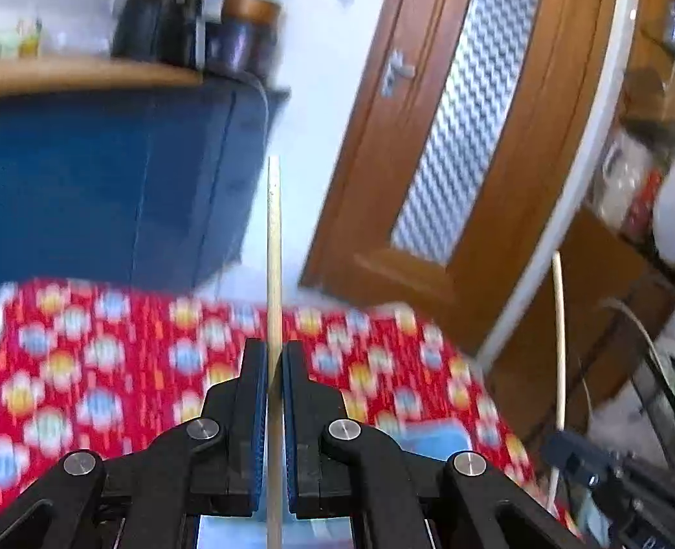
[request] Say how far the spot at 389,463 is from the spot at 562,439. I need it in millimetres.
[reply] 161
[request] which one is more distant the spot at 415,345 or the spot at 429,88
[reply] spot at 429,88
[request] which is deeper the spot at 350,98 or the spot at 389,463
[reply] spot at 350,98
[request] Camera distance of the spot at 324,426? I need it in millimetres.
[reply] 85
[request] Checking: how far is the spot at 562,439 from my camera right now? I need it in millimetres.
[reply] 176
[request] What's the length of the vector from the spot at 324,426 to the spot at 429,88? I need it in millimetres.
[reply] 1488
